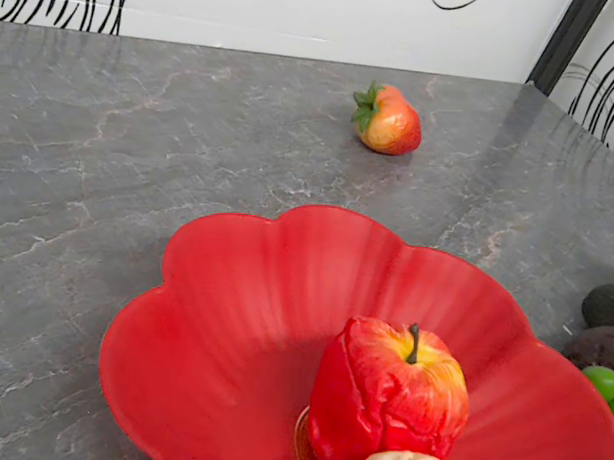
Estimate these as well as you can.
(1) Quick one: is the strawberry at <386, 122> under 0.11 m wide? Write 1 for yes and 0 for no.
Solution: 1
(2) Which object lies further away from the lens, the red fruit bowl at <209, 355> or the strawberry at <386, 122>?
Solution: The more distant is the strawberry.
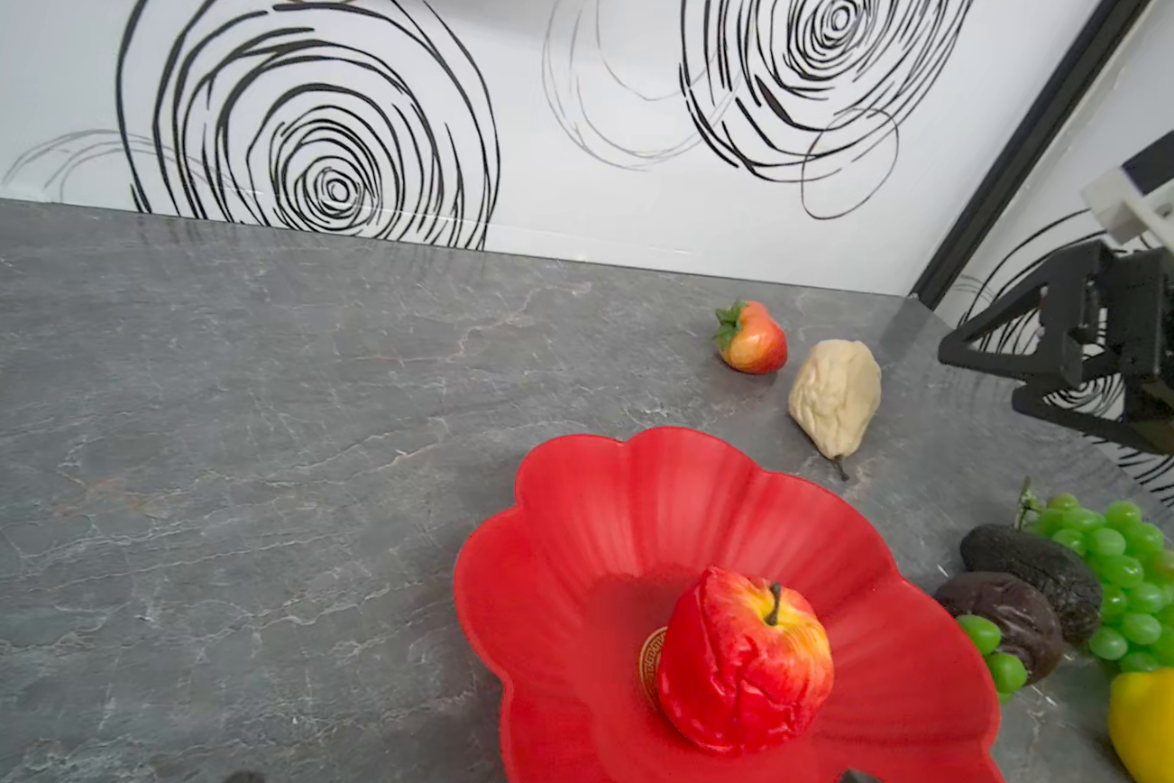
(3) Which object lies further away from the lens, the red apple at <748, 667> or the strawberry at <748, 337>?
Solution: The more distant is the strawberry.
